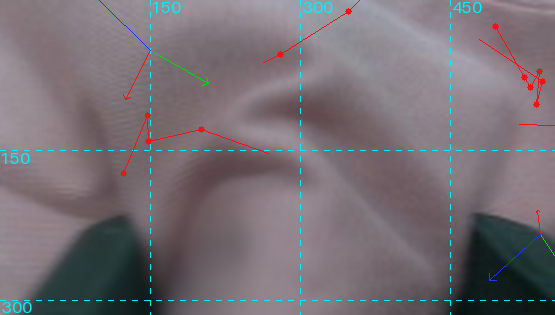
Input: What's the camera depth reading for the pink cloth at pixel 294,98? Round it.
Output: 10 cm from the camera.
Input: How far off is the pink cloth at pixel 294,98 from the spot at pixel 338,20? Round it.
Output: Just about 2 cm.
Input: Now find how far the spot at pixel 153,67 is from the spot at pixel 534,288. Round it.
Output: About 6 cm.
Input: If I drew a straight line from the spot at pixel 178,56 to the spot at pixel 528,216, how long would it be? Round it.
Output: Looks like 6 cm.
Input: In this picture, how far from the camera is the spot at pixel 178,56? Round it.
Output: Depth: 10 cm.
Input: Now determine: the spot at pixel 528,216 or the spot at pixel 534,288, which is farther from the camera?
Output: The spot at pixel 528,216 is farther.
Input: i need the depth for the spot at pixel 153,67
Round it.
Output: Somewhere near 10 cm.
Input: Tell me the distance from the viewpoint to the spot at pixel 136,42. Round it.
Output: Around 10 cm.
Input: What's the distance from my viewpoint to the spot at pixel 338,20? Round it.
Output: The spot at pixel 338,20 sits about 10 cm away.
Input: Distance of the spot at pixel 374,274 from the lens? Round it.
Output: Somewhere near 9 cm.
